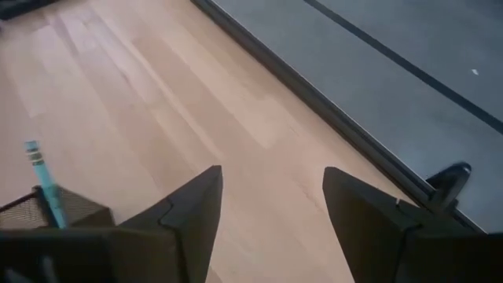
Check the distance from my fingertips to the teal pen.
Close to 22 centimeters.

